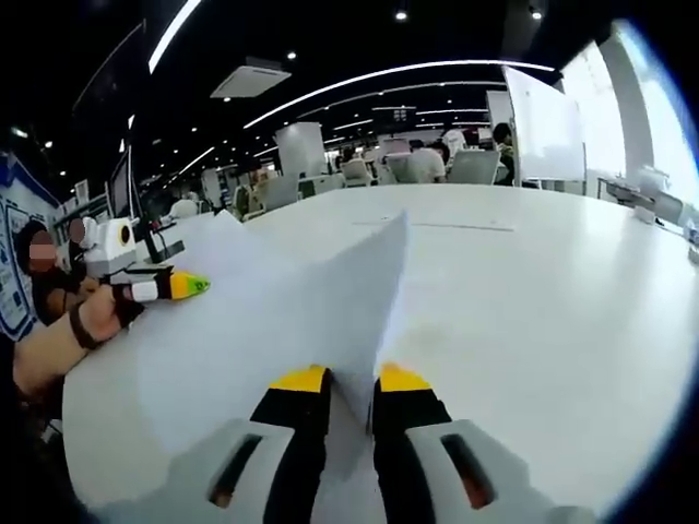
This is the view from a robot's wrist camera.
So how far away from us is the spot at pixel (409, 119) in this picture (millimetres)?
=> 2496 mm
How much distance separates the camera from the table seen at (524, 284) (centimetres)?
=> 17.2 cm
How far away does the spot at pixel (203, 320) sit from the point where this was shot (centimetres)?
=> 19.8 cm
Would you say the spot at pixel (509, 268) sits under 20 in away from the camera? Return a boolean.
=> True
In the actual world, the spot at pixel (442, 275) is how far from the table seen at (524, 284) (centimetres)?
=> 8.6 cm
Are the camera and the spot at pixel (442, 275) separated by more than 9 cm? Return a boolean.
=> True
